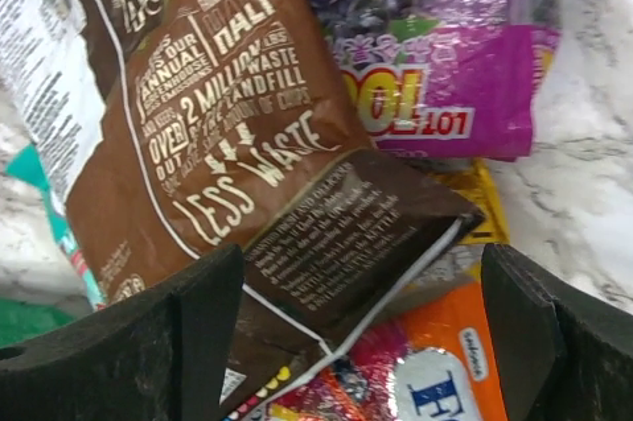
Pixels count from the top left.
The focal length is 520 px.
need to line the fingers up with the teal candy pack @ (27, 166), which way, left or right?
My answer: left.
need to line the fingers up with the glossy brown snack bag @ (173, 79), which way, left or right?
My answer: left.
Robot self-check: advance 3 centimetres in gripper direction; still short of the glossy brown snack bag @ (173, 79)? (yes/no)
yes
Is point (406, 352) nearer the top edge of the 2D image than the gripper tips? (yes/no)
No.
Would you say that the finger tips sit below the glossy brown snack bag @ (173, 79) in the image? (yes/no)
Yes.
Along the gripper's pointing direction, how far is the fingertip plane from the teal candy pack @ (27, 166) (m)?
Around 0.108 metres to go.
